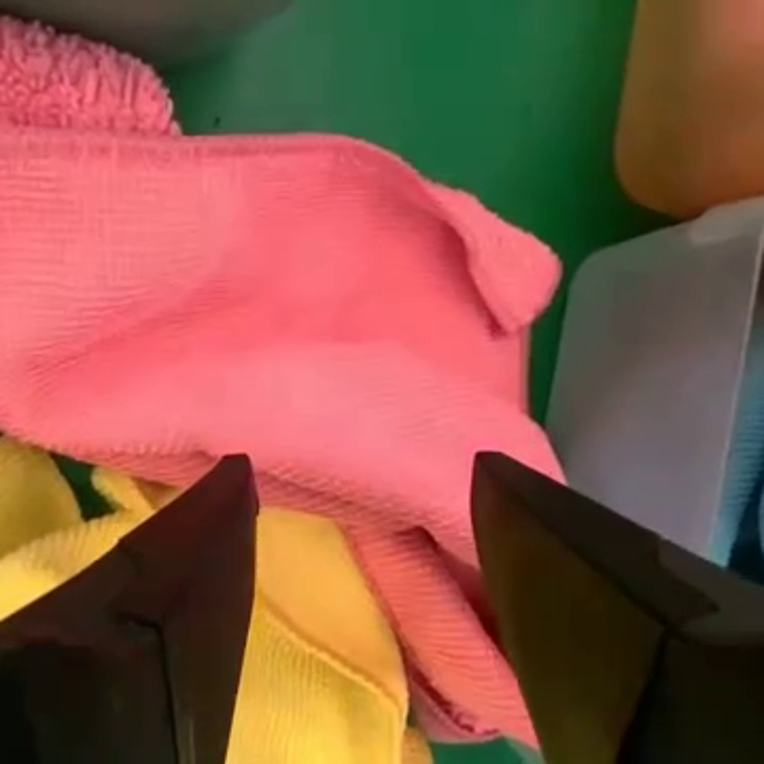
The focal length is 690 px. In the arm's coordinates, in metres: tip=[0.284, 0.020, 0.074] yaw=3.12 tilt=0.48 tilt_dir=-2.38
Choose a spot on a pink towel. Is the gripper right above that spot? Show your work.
Pink towel: pixel (234, 276)
Going straight down, the gripper lands at: (287, 468)
Error right in the picture ≈ -0.007 m
Error up in the picture ≈ 0.041 m
Picture right, in the arm's axes = (cos(yaw), sin(yaw)) = (cos(3.12), sin(3.12)) = (-1.000, 0.022)
Picture up, in the arm's axes = (-sin(yaw), cos(yaw)) = (-0.022, -1.000)
Move = error right * picture right + error up * picture up = -0.007 * (-1.000, 0.022) + 0.041 * (-0.022, -1.000) = (0.006, -0.041) m
New position = tip + move = (0.284, 0.020) + (0.006, -0.041) = (0.290, -0.021) m
Distance to move = sqrt(0.006^2 + (-0.041)^2) = 0.041 m
Lined up (within 0.02 m)? 0.041 >= 0.02, so no
